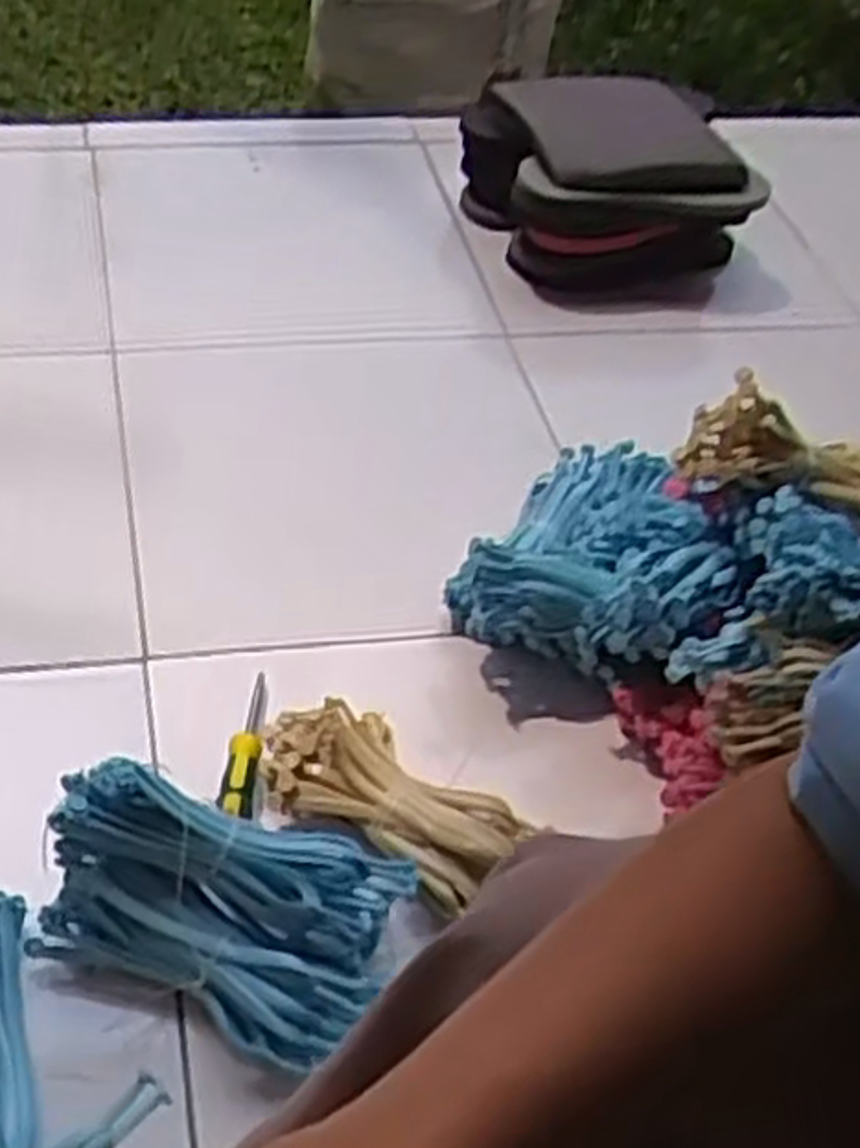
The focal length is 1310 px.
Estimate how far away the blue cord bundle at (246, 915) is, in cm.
78.7
